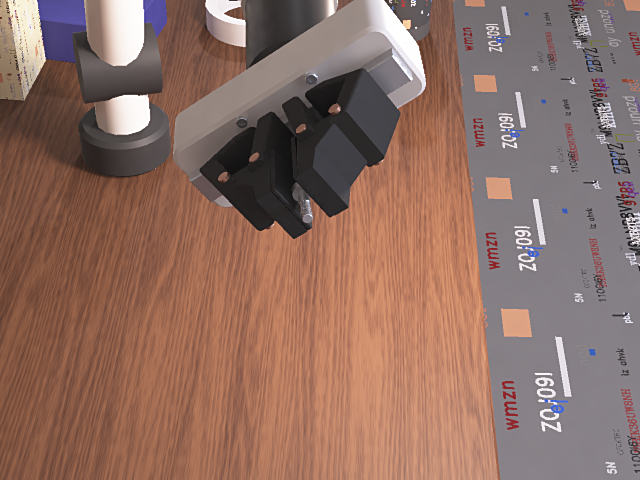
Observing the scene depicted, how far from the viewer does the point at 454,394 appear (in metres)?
0.86

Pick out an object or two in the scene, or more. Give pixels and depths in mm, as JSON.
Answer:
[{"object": "bolt", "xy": [303, 202], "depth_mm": 457}]

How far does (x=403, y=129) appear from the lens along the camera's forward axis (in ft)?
3.64

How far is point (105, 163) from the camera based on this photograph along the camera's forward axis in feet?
3.40

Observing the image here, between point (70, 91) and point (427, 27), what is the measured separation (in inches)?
14.05

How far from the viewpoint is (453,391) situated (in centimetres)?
85.8

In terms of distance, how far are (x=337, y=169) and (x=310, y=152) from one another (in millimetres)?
14

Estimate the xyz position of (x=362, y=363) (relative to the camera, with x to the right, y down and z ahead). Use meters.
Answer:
(0.030, 0.087, 0.878)

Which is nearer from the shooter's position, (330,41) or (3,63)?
(330,41)

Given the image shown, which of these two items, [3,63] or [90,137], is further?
[3,63]

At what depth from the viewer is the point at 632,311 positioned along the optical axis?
2089 millimetres

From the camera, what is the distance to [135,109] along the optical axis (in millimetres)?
1027

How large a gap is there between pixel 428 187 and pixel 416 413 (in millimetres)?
259

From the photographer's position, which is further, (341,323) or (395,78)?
(341,323)

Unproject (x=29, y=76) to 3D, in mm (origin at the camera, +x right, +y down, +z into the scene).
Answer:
(-269, -151, 1149)

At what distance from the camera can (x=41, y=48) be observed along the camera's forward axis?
46.40 inches

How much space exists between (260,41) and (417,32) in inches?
28.65

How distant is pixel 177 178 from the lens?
1.05m
